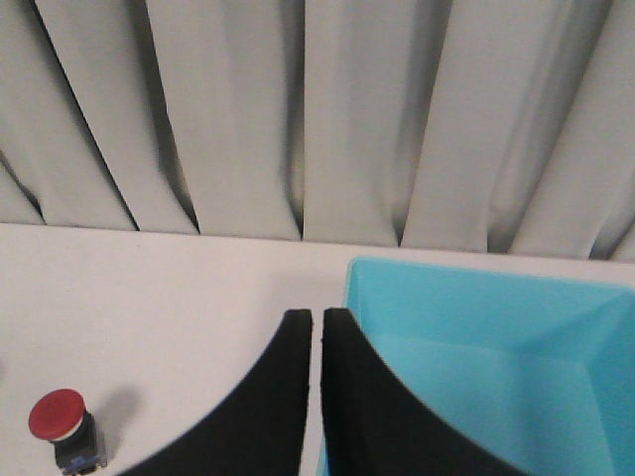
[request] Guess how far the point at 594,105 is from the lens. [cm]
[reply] about 42.1 centimeters
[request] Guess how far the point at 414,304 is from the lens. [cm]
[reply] about 47.3 centimeters
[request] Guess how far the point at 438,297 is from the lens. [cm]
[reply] about 46.0 centimeters
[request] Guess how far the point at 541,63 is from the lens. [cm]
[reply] about 40.7 centimeters
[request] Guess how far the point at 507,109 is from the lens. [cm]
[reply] about 43.4 centimeters
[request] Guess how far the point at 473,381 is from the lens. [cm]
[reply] about 47.2 centimeters
